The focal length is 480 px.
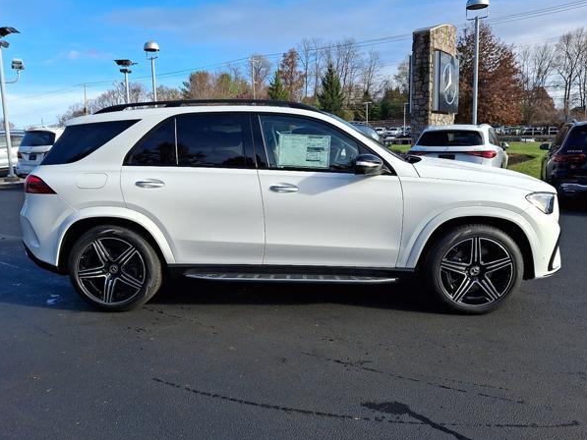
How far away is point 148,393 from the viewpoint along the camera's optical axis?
299 cm

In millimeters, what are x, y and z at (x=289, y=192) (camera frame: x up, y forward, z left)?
(229, 4041, 34)

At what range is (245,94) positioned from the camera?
76.5 metres

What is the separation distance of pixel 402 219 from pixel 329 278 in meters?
0.79

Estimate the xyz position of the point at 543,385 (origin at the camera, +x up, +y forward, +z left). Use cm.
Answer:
(-105, 307, -158)

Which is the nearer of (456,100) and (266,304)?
(266,304)

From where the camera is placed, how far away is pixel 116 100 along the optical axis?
255ft

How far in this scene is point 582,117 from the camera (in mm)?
56790

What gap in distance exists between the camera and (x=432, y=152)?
33.6 feet

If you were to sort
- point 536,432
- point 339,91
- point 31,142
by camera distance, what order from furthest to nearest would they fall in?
point 339,91 → point 31,142 → point 536,432

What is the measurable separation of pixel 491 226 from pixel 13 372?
3858 mm

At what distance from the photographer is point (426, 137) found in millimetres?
10656

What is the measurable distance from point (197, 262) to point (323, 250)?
3.72 ft

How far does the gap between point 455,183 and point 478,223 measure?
16.6 inches

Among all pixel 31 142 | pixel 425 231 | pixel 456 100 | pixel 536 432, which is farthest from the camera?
pixel 456 100

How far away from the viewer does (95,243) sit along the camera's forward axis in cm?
421

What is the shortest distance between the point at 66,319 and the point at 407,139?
41.3 meters

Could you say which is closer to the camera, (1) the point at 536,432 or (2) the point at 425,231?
(1) the point at 536,432

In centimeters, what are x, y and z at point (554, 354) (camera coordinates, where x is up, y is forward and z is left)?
(-97, 349, -188)

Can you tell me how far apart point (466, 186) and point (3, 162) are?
60.1ft

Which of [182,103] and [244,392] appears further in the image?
[182,103]

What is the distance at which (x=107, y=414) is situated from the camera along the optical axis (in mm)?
2761

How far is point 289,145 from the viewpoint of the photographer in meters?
4.17
